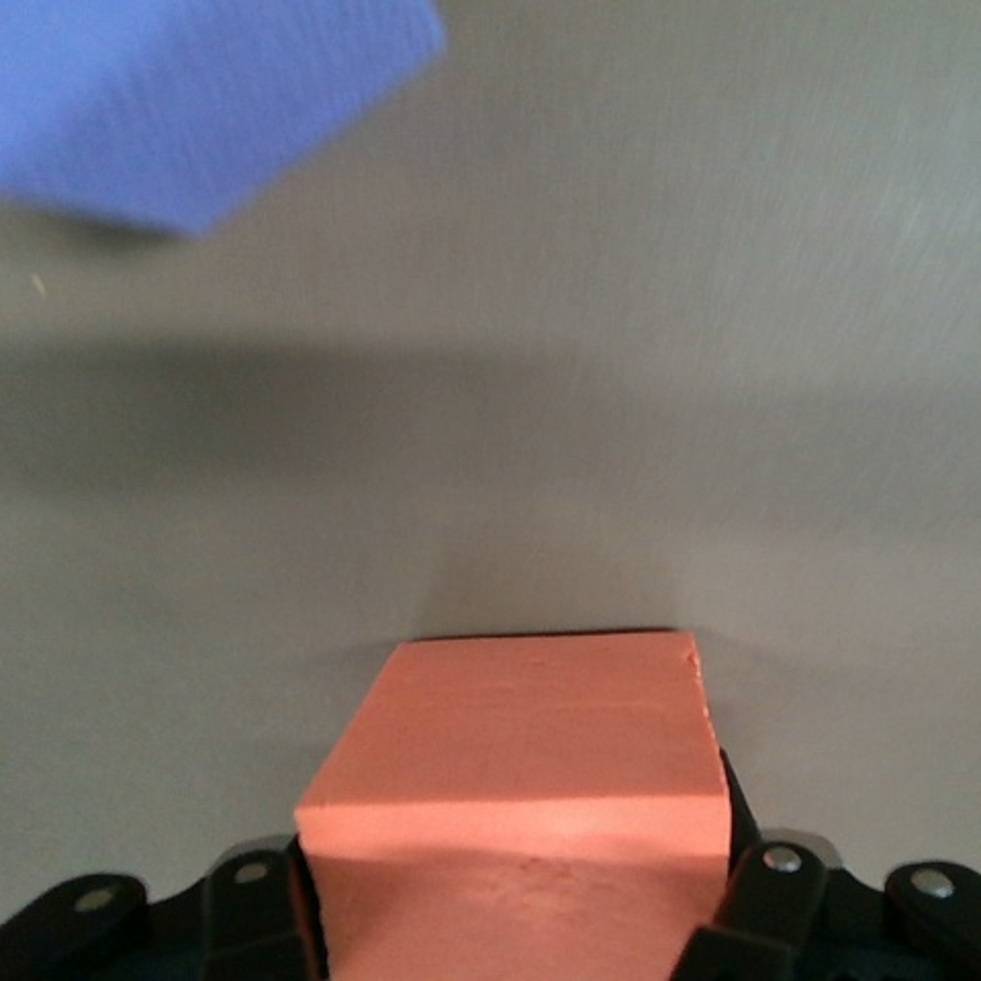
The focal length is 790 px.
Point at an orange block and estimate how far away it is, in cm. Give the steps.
Location: (514, 818)
Endpoints: (299, 807), (728, 807)
Size in pixels = 728 - 299 = 429 px
Real size ≈ 6.0 cm
Depth = focal length × real size / size in pixels = 790 × 6.0 / 429 = 11.0 cm
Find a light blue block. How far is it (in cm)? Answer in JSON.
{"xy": [150, 113], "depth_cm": 10.3}
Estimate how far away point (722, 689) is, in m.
0.172
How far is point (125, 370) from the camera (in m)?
0.154
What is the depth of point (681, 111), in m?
0.145
